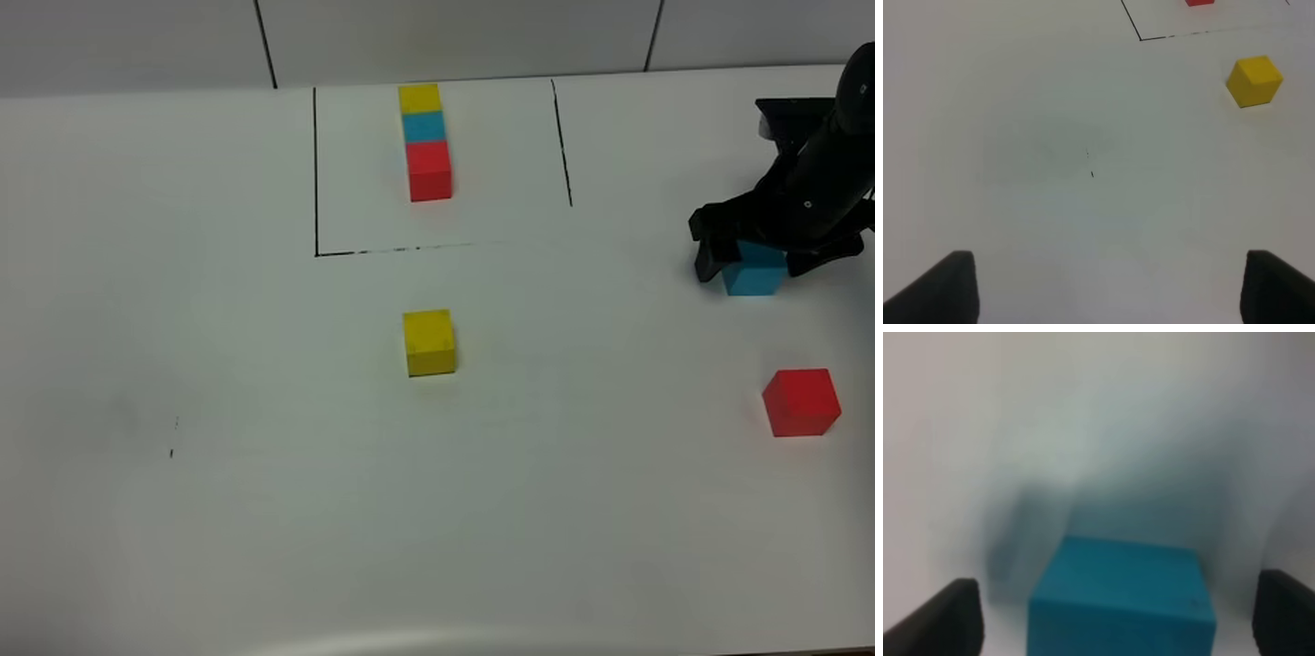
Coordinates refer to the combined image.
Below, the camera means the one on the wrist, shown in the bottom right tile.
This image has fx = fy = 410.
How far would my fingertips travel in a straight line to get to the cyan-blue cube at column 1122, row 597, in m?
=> 0.032
